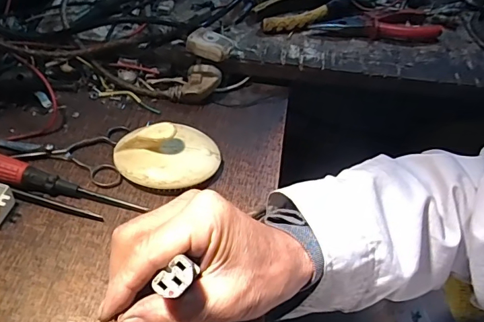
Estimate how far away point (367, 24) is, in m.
0.477
